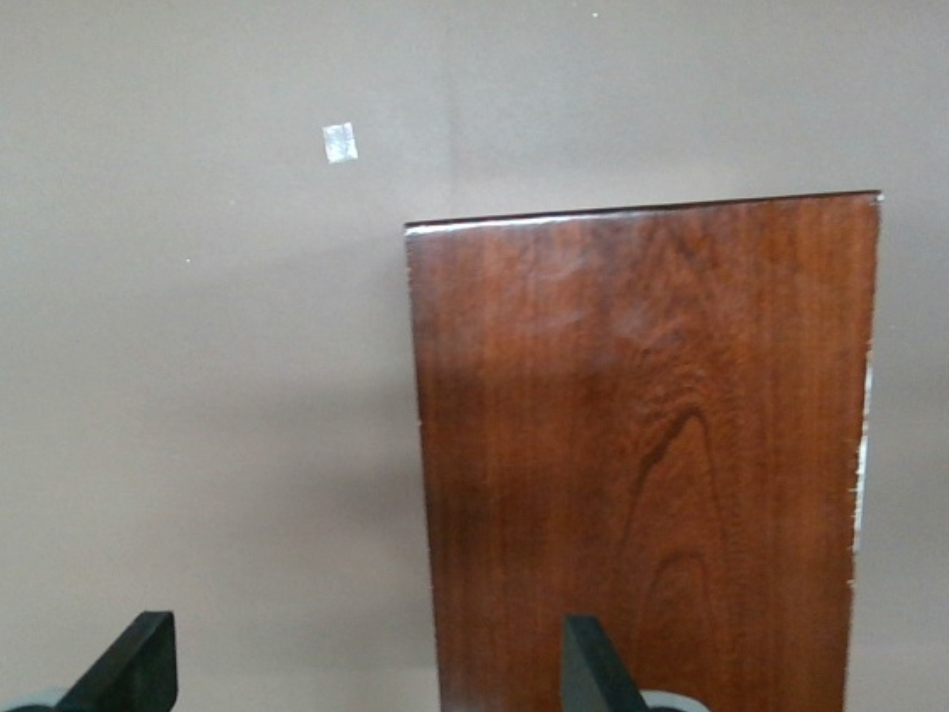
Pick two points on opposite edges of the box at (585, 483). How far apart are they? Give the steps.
Real size ≈ 25.6 cm
Edge pixels: (424, 495), (862, 464)
Apparent size = √((862 − 424)² + (495 − 464)²) = 439 px
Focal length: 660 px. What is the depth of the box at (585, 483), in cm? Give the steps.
Depth = focal length × real size ÷ apparent size = 660 × 25.6 ÷ 439 = 38.5 cm
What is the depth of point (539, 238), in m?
0.357
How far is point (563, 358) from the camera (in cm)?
37.1
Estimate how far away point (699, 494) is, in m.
0.386
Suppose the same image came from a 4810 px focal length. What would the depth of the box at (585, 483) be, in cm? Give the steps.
Depth = focal length × real size ÷ apparent size = 4810 × 25.6 ÷ 439 = 280.5 cm
